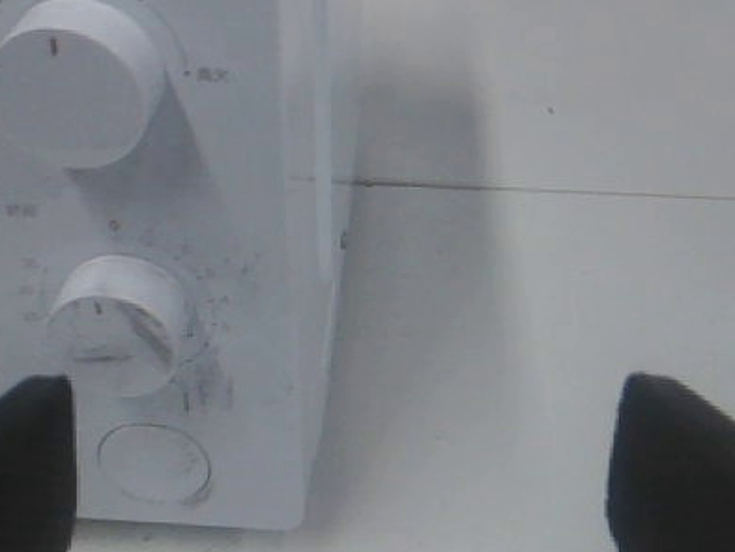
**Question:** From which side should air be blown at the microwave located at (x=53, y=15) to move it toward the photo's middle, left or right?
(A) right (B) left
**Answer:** B

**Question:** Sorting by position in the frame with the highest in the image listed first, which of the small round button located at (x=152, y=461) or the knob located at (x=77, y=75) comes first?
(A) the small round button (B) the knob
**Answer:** B

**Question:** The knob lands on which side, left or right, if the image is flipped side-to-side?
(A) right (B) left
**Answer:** A

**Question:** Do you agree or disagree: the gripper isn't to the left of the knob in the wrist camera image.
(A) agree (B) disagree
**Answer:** A

